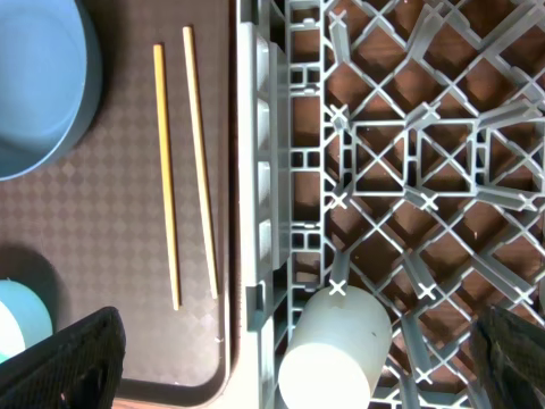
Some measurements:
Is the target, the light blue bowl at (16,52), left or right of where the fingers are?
left

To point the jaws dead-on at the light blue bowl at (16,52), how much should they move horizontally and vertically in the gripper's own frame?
left: 26.6 centimetres, up: 5.7 centimetres

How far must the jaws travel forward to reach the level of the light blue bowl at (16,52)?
30.3 centimetres

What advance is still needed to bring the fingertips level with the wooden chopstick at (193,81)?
26.1 centimetres

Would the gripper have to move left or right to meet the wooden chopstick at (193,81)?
left

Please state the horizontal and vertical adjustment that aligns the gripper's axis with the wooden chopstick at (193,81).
left: 8.7 centimetres, up: 3.5 centimetres

